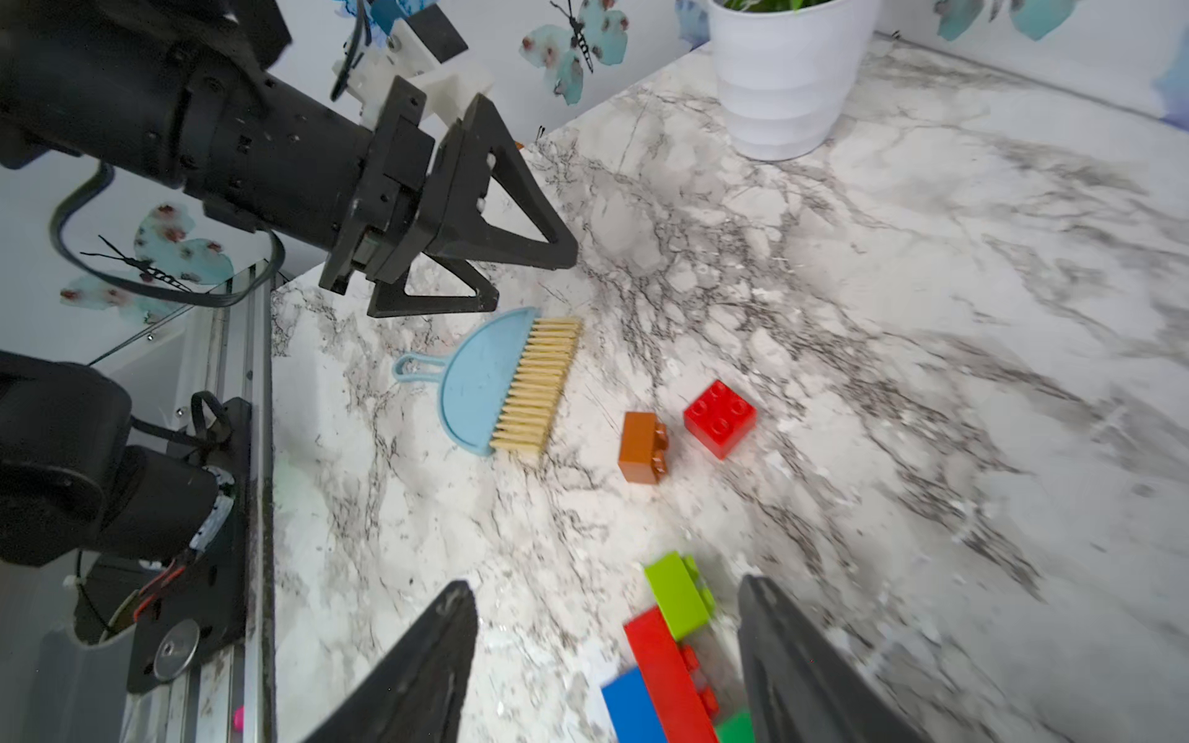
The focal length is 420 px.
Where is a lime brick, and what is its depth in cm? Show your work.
Position in the image: (675, 595)
Endpoints: (658, 605), (698, 584)
Apparent size = √((698 − 658)² + (605 − 584)²) = 45 px
Actual size ≈ 2.1 cm
Depth = focal length × actual size / apparent size = 420 × 2.1 / 45 = 19.6 cm
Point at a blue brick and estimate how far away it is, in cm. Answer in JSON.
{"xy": [634, 706], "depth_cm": 18.0}
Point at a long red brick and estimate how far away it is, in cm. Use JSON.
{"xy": [669, 674], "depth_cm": 18.3}
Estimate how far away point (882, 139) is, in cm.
36.4
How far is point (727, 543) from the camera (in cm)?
23.1
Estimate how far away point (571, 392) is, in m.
0.31
